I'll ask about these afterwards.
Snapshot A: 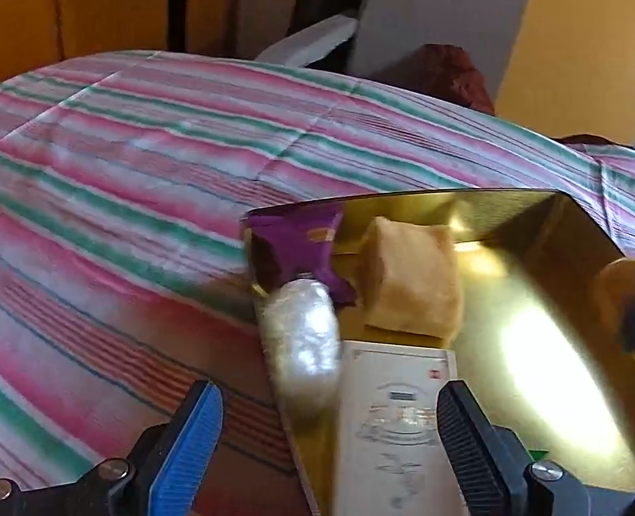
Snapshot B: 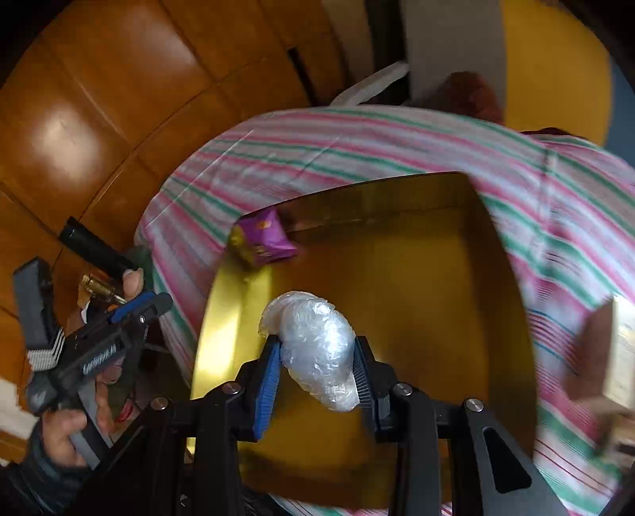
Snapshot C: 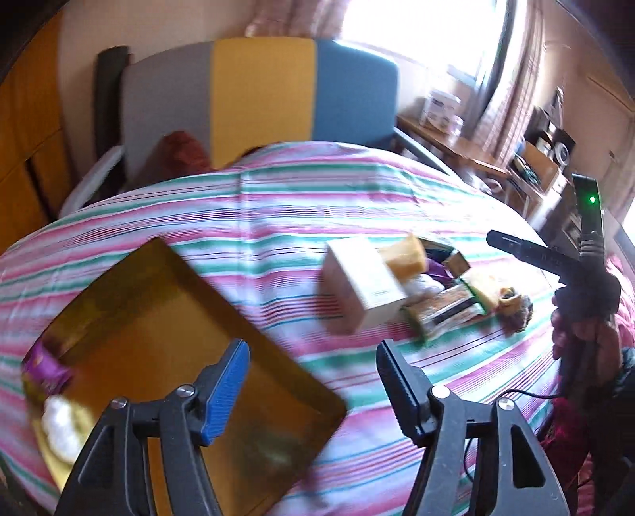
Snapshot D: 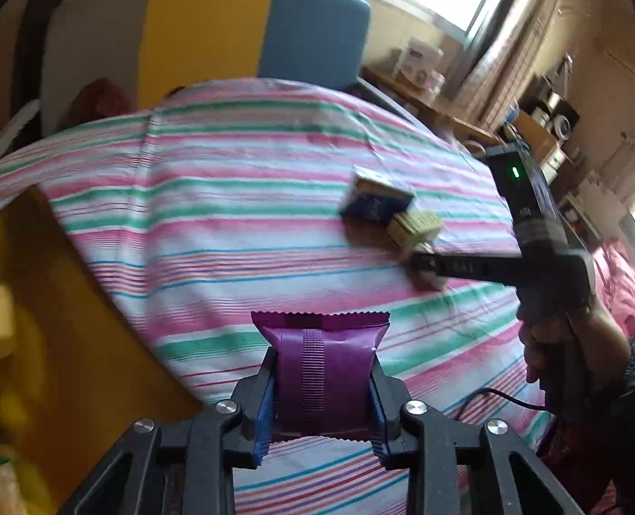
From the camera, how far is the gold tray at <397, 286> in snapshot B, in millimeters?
226
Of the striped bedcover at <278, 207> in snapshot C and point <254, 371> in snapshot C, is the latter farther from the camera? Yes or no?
no
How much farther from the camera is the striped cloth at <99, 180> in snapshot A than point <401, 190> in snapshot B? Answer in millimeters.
107
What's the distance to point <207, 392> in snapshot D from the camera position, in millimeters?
155
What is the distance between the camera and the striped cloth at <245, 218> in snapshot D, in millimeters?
268
